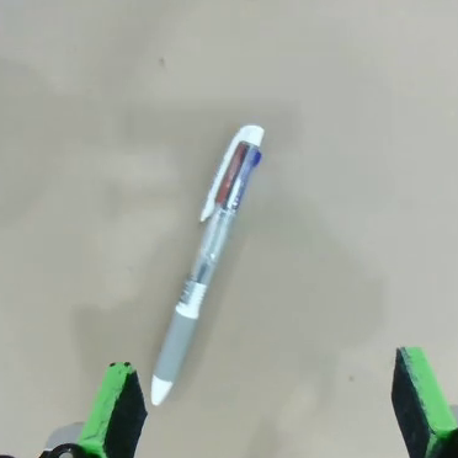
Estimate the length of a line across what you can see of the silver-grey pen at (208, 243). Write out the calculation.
True size ≈ 13.9 cm
Opposite edges: (150, 399), (253, 125)
Size in the image = √((253 − 150)² + (399 − 125)²) = 293 px
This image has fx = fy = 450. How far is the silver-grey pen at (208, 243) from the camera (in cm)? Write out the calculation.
Depth = focal length × true size / size in the image = 450 × 13.9 / 293 = 21.3 cm
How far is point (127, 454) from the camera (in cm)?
11.2
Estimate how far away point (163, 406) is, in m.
0.218
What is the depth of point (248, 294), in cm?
21.3
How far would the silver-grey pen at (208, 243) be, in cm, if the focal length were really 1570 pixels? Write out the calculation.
Depth = focal length × true size / size in the image = 1570 × 13.9 / 293 = 74.5 cm
